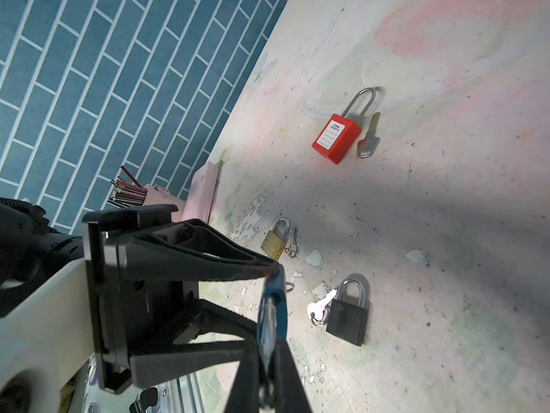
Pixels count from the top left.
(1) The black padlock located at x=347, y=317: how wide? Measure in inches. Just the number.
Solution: 1.3
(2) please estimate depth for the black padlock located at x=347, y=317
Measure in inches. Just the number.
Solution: 8.0
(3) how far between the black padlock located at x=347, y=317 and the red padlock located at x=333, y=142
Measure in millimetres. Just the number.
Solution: 178
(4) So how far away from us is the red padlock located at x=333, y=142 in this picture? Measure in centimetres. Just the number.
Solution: 27.6
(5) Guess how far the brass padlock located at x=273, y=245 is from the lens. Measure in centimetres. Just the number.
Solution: 31.0
